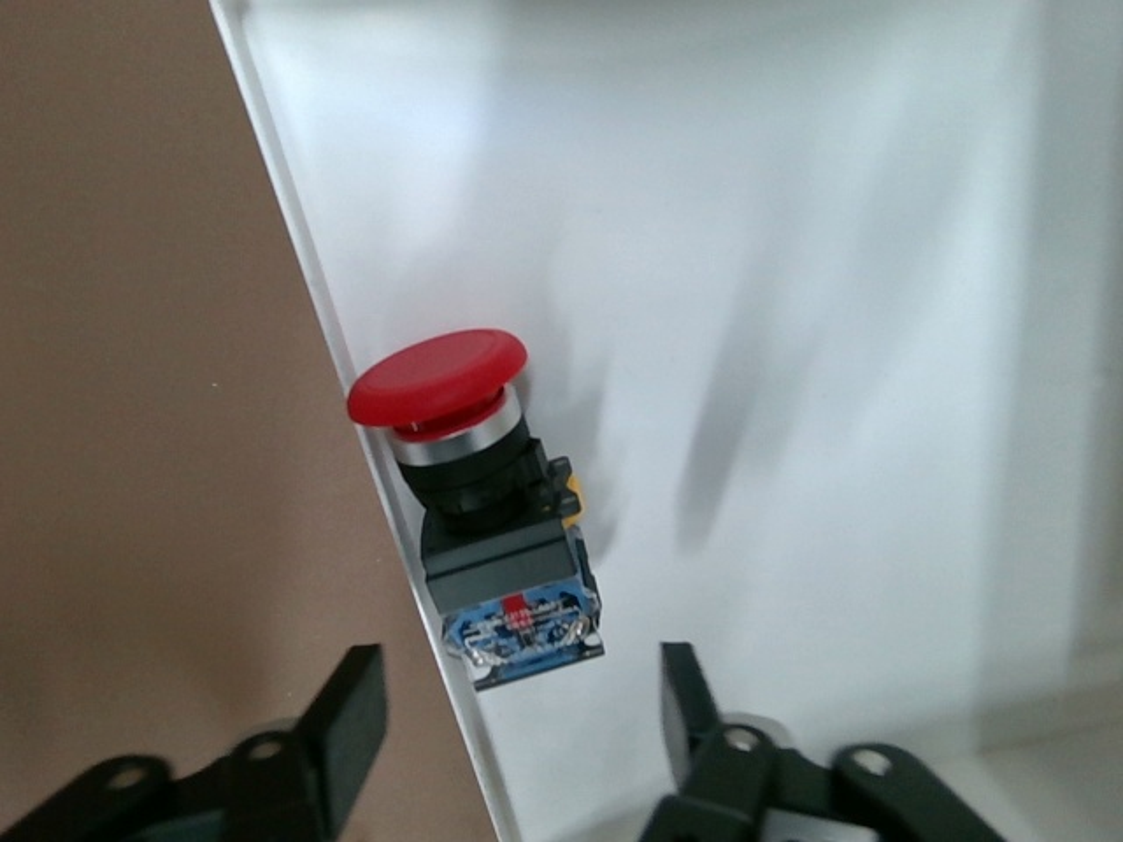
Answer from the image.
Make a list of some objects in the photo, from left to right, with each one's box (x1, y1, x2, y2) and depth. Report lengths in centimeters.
- white tray: [214, 0, 1123, 842], 18.5 cm
- red emergency stop button: [347, 330, 528, 440], 14.1 cm

